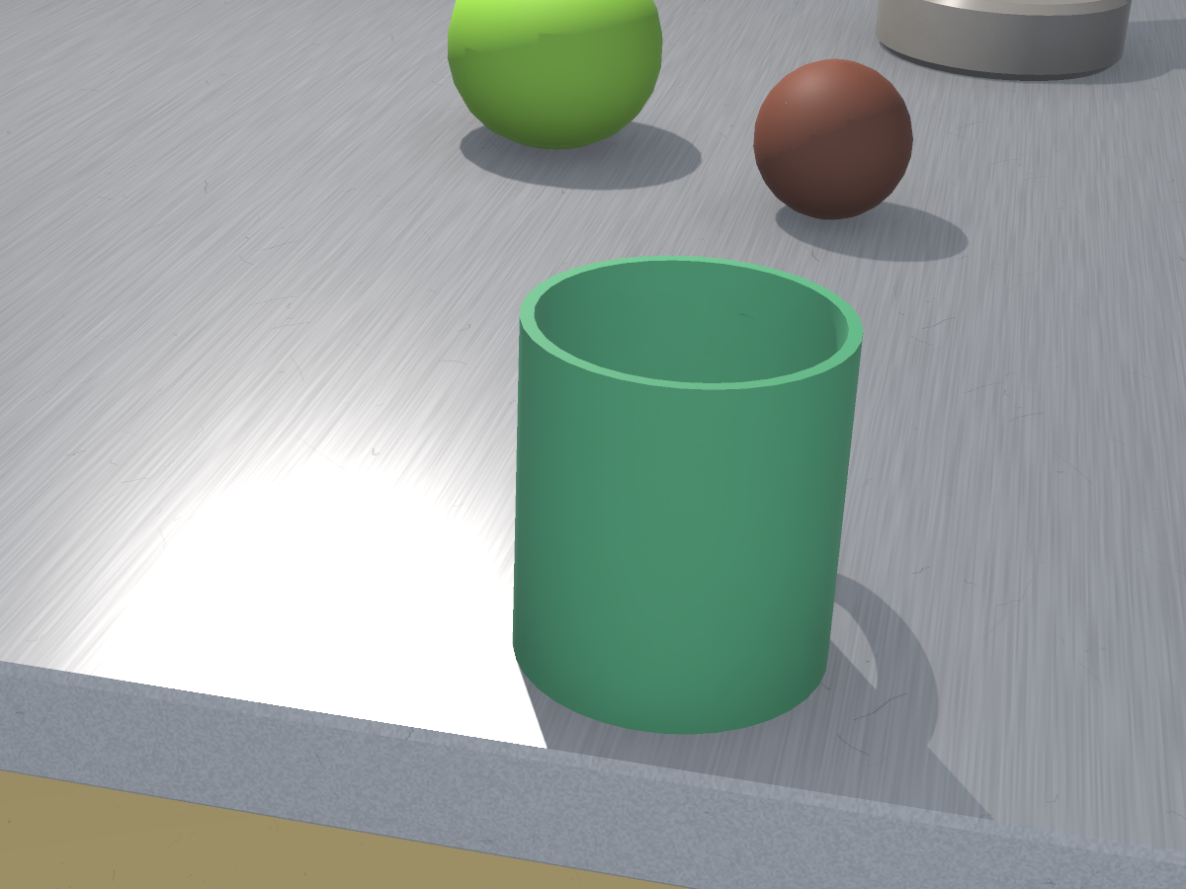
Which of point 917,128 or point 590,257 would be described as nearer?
point 590,257

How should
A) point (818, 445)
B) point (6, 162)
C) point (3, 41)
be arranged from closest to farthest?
point (818, 445) < point (6, 162) < point (3, 41)

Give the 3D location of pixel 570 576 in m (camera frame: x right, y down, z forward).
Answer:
(-0.005, 0.027, 0.398)

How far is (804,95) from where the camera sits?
26.21 inches

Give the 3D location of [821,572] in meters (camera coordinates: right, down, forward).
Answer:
(0.048, 0.027, 0.406)

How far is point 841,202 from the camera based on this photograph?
2.211 feet

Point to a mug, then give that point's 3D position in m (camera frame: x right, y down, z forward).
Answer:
(680,489), at (0.017, 0.009, 0.380)

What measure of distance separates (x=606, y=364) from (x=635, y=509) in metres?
0.063

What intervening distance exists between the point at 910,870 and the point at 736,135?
44.7 centimetres

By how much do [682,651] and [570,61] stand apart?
366 millimetres

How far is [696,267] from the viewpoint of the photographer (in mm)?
432

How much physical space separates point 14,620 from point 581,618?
134 mm

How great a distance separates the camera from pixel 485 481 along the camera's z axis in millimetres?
505

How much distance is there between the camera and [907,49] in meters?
0.890

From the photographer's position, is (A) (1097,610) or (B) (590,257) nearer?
(A) (1097,610)

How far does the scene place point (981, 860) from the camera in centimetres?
38.6

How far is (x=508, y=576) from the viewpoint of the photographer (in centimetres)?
46.2

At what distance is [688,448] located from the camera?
37.5cm
